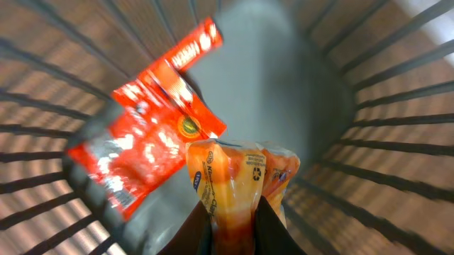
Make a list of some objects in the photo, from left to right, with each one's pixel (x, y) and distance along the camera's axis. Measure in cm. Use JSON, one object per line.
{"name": "red plastic wrapper", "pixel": [145, 146], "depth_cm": 27.1}
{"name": "black wire basket", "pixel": [376, 175], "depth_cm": 19.3}

